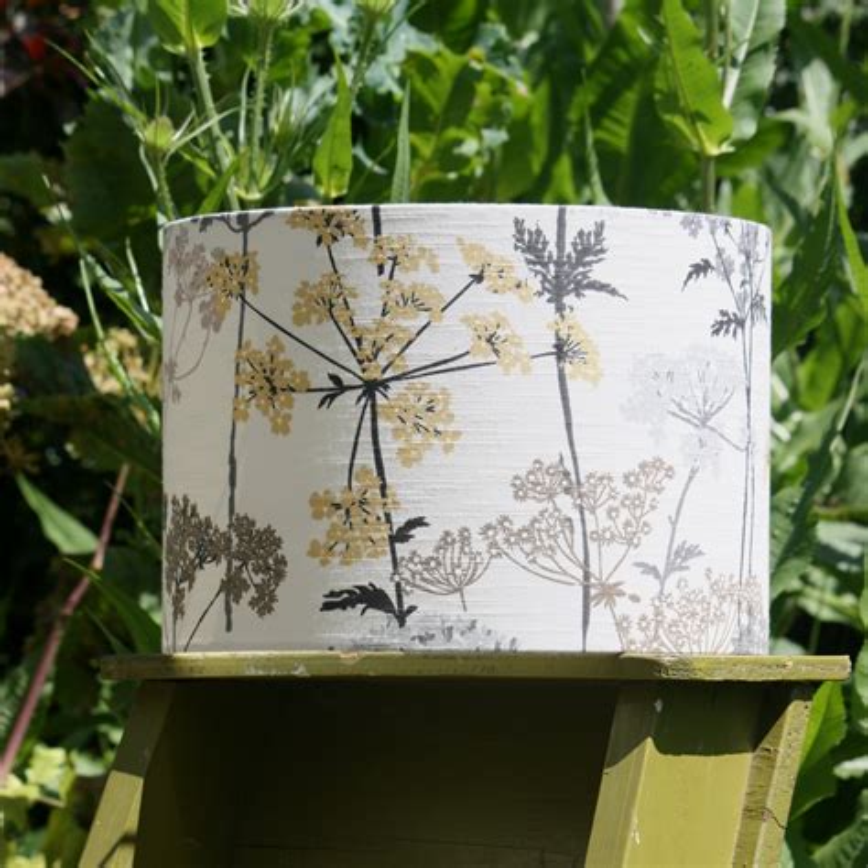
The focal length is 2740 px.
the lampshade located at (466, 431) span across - 29.5 cm
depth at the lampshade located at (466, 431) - 132.9 cm
